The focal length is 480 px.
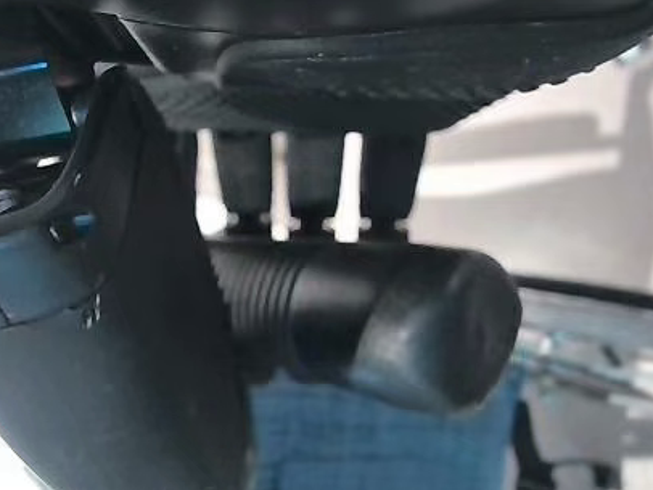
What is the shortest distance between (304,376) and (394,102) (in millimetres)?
59

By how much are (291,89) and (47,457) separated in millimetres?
65

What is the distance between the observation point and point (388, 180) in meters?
0.135

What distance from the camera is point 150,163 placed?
6.3 cm

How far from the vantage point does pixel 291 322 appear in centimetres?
10.6

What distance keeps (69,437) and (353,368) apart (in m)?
0.054

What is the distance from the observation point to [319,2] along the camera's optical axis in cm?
5.0

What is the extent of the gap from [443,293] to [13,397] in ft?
0.250

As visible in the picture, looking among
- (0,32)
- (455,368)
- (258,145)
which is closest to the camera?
(0,32)

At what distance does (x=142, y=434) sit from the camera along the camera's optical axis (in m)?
0.066

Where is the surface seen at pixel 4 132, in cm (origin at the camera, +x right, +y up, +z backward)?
(-3.9, 1.4, -5.5)

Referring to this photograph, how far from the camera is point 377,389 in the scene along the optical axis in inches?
3.86

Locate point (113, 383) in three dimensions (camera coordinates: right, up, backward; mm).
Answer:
(-28, -18, -61)

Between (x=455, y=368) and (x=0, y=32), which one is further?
(x=455, y=368)

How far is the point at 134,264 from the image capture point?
0.058 metres

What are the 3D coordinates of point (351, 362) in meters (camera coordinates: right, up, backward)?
(0.005, -0.024, -0.099)

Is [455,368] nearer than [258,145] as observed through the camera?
Yes

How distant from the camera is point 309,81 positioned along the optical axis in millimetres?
68

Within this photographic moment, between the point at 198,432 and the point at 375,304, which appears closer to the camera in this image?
the point at 198,432

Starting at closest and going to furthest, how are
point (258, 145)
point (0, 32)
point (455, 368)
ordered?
point (0, 32)
point (455, 368)
point (258, 145)

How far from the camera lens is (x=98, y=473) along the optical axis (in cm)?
6.9

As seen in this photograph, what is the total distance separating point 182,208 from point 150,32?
0.077ft
